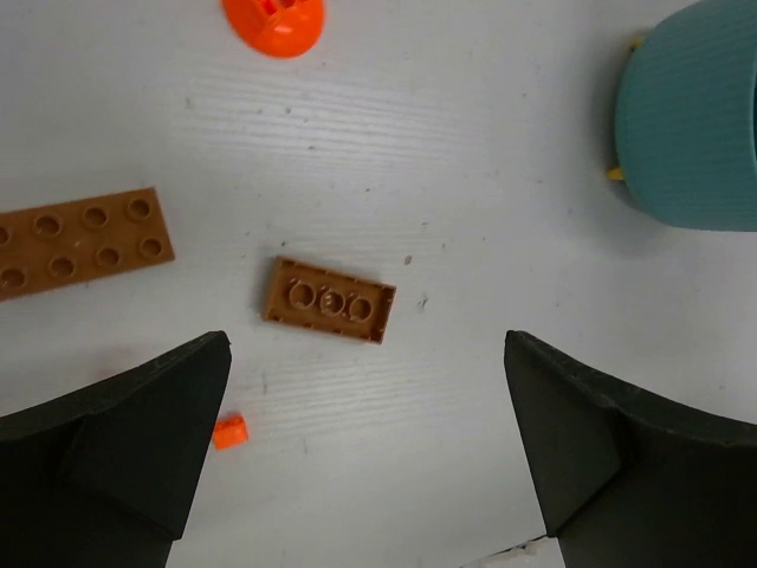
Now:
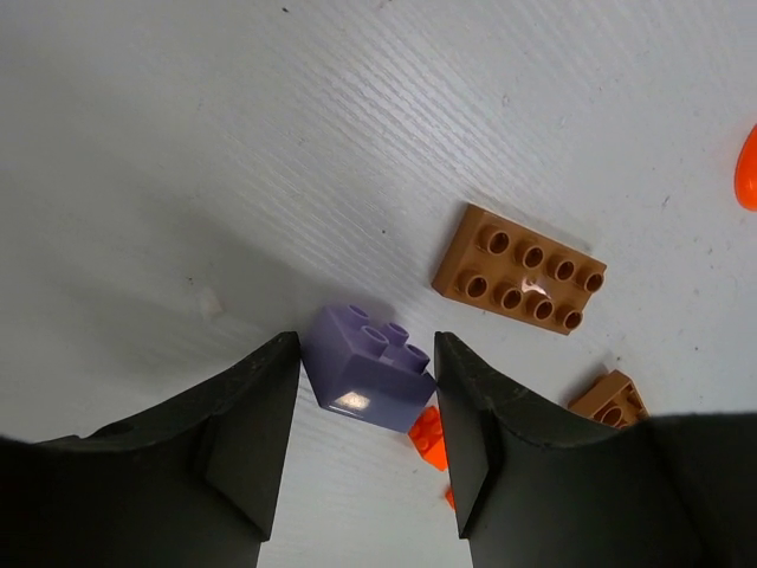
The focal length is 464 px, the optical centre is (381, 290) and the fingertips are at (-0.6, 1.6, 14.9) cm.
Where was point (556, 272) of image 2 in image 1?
[89, 223]
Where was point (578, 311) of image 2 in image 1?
[153, 237]
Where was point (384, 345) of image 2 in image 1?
out of view
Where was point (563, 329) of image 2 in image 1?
[153, 259]
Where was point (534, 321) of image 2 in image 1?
[109, 270]
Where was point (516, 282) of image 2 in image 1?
[53, 252]
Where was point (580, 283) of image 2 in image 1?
[127, 215]
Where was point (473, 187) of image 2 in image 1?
out of view
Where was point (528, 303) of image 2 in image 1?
[90, 260]
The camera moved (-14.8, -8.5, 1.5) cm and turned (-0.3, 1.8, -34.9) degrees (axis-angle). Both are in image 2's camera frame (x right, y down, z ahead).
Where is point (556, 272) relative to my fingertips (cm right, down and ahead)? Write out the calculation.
Match in image 1: (89, 223)
Lens distortion: small
With the camera's turn undone = (89, 223) rotated by (0.3, -1.8, 34.9) degrees = (163, 57)
Shift in x = 163 - 556 = -393 px
Pixels from centre = 163 - 381 = -218 px
Depth = (focal length * move right - pixels from centre * move ahead) / shift = (464 * (-14.8) - (-218) * 1.5) / (-393) = (-6867.2 - (-327)) / (-393) = -6540.2 / (-393) = 16.6 cm
Right of the camera = (x - centre x) * depth / focal length = (556 - 381) * 16.6 / 464 = 6.3 cm
Down from the camera = (y - centre y) * depth / focal length = (272 - 290) * 16.6 / 464 = -0.6 cm
From the fingertips = (right, down, depth) - fingertips = (6.3, -0.6, 16.6) - (-0.6, 1.6, 14.9) = (6.9, -2.2, 1.7) cm
Would the fingertips close on that exact spot? no
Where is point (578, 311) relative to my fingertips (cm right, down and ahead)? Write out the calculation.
Match in image 1: (153, 237)
Lens distortion: small
With the camera's turn undone = (153, 237) rotated by (0.3, -1.8, 34.9) degrees = (209, 107)
Shift in x = 209 - 578 = -369 px
Pixels from centre = 209 - 381 = -172 px
Depth = (focal length * move right - pixels from centre * move ahead) / shift = (464 * (-14.8) - (-172) * 1.5) / (-369) = (-6867.2 - (-258)) / (-369) = -6609.2 / (-369) = 17.9 cm
Right of the camera = (x - centre x) * depth / focal length = (578 - 381) * 17.9 / 464 = 7.6 cm
Down from the camera = (y - centre y) * depth / focal length = (311 - 290) * 17.9 / 464 = 0.8 cm
From the fingertips = (right, down, depth) - fingertips = (7.6, 0.8, 17.9) - (-0.6, 1.6, 14.9) = (8.2, -0.8, 3.0) cm
Would the fingertips close on that exact spot? no
